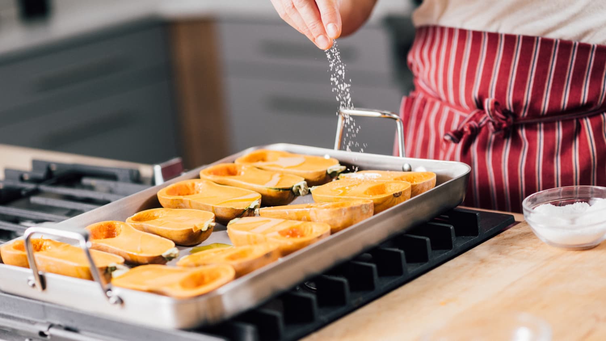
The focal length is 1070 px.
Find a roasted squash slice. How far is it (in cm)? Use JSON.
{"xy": [175, 280], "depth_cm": 108.3}
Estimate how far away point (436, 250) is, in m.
1.222
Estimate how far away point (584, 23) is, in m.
1.420
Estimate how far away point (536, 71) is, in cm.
145.4
